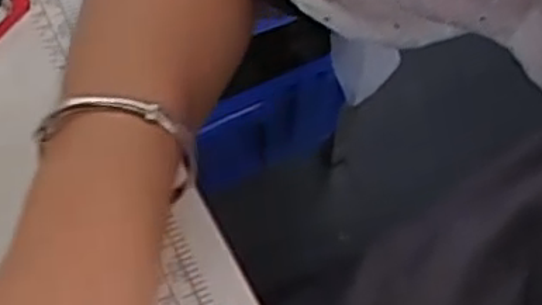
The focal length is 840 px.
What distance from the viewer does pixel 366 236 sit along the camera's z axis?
1131 millimetres

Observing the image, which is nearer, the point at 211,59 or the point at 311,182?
the point at 211,59

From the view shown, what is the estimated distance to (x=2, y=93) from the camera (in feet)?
1.386

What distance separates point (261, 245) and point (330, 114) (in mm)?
203

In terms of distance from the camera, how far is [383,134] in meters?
1.248

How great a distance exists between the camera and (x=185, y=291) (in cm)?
36.6

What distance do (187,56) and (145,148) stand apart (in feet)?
0.325

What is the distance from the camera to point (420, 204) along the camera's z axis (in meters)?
1.179

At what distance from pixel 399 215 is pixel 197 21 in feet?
2.712

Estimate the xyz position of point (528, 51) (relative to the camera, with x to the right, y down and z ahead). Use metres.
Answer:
(0.118, -0.047, 0.396)

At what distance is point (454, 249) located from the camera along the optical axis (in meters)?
0.549

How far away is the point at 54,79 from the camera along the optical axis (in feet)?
1.412

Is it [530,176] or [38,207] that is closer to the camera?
[38,207]

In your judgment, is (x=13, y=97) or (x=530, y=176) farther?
(x=530, y=176)

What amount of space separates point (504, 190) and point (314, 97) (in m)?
0.422

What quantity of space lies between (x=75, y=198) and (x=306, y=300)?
327 millimetres

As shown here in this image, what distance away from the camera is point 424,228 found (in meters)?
0.579

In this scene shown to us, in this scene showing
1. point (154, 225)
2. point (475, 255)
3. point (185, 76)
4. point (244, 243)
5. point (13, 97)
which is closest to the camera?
point (154, 225)

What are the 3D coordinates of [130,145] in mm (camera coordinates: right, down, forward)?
(-50, -2, 294)

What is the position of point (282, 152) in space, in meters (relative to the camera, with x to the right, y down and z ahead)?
(0.013, 0.000, 1.040)

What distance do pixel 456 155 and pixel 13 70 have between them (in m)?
0.893

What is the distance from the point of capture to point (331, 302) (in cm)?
56.3

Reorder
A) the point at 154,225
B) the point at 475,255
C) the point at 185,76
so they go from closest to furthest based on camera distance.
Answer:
1. the point at 154,225
2. the point at 185,76
3. the point at 475,255
